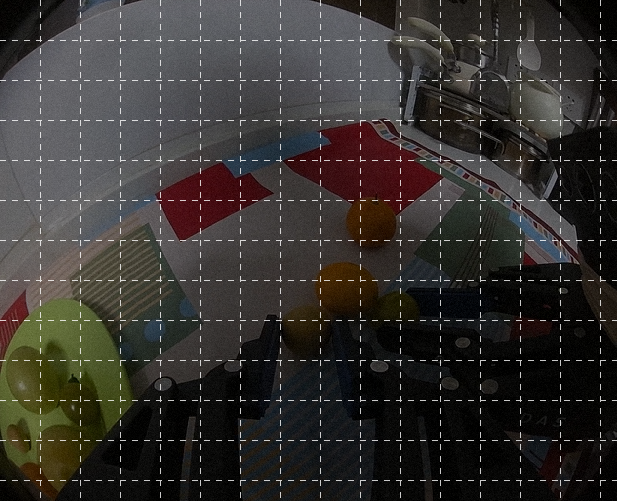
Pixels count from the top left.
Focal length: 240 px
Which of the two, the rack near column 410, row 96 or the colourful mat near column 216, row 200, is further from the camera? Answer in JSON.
{"value": "rack"}
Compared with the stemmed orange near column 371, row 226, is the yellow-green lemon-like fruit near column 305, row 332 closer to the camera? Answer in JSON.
{"value": true}
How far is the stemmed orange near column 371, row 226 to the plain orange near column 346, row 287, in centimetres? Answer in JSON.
{"value_cm": 6}
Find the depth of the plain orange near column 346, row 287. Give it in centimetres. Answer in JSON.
{"value_cm": 13}
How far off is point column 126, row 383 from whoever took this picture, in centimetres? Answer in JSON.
{"value_cm": 9}
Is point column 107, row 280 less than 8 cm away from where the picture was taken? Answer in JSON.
{"value": false}
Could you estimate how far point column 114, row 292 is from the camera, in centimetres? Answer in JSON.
{"value_cm": 14}
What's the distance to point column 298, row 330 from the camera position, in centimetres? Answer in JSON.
{"value_cm": 11}
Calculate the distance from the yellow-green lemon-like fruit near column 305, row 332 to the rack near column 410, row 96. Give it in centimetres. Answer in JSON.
{"value_cm": 58}
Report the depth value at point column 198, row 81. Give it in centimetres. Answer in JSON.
{"value_cm": 19}
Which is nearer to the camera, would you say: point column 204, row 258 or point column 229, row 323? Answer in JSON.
{"value": "point column 229, row 323"}
